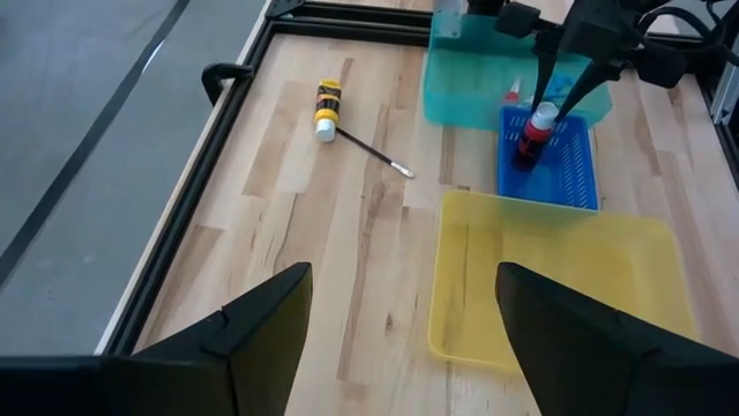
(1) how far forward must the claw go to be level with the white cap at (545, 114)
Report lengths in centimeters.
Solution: 36.0 centimeters.
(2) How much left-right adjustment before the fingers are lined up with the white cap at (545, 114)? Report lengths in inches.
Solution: Right by 7.6 inches.
